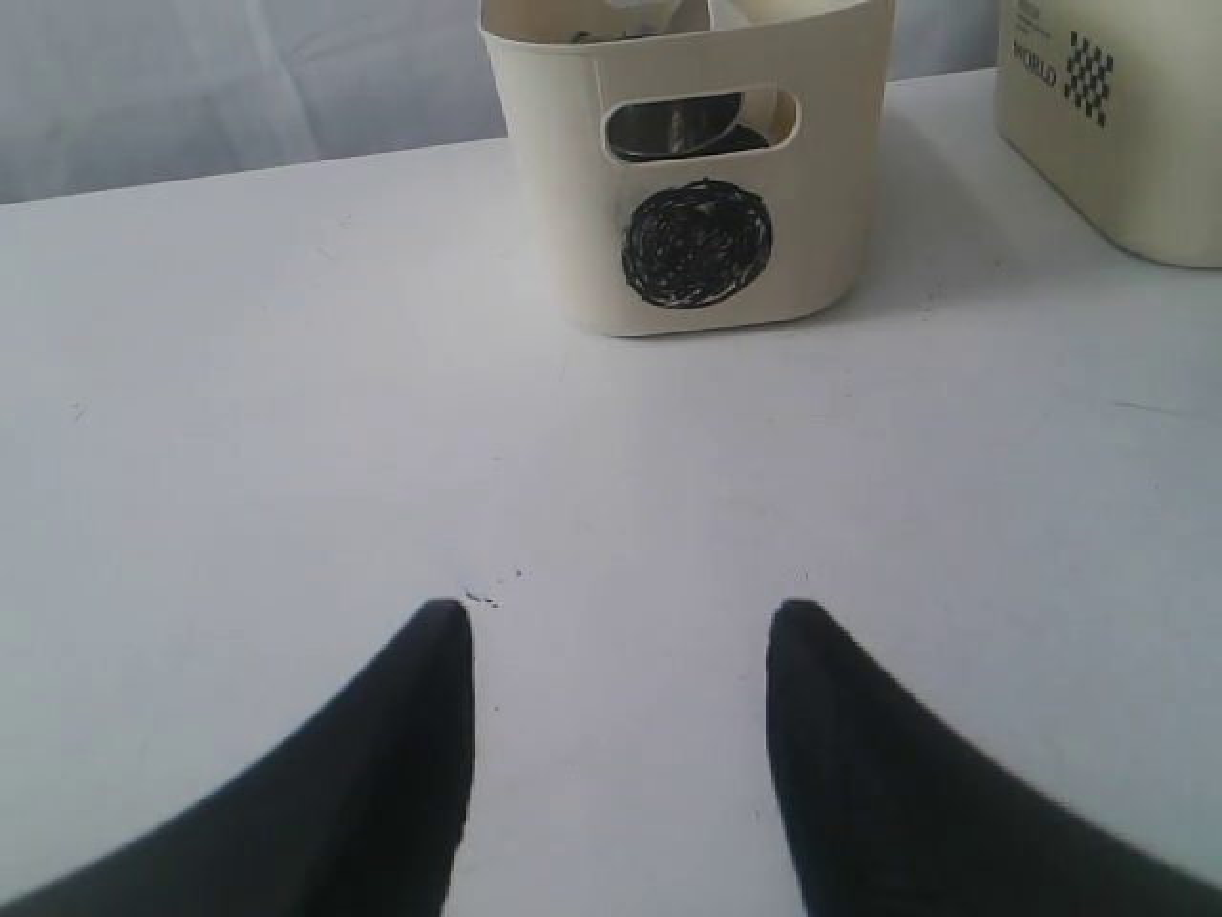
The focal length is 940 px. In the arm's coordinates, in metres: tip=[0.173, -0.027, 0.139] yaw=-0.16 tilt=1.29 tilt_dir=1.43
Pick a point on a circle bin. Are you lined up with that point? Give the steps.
Circle bin: at (686, 172)
Spot straight below the gripper: below the image
Gap right in the image ≈ 0.026 m
Gap up in the image ≈ 0.292 m
Image right, in the arm's axes = (cos(yaw), sin(yaw)) = (cos(-0.16), sin(-0.16)) = (0.987, -0.159)
Image up, in the arm's axes = (-sin(yaw), cos(yaw)) = (0.159, 0.987)
Move = gap right × image right + gap up × image up = 0.026 × (0.987, -0.159) + 0.292 × (0.159, 0.987) = (0.072, 0.284) m
Goal = tip + move = (0.173, -0.027) + (0.072, 0.284) = (0.245, 0.257) m
Distance to move = √(0.072² + 0.284²) = 0.293 m
Lined up (within 0.02 m)? 0.293 ≥ 0.02, so no
